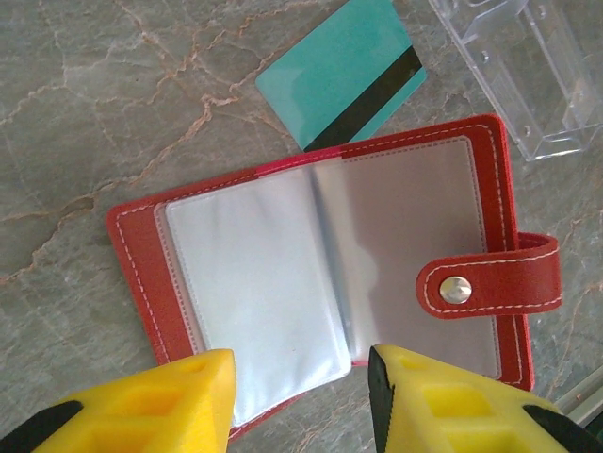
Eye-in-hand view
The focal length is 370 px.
In the wrist camera's image, what's the vertical gap between the teal card and the gripper's pointing direction?
=> 6.1 cm up.
how far left-right is the teal card relative to the hand
=> 1.9 cm to the right.
How far would my fingertips travel in a straight line to get to the card holder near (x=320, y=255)?
=> 6.7 cm.
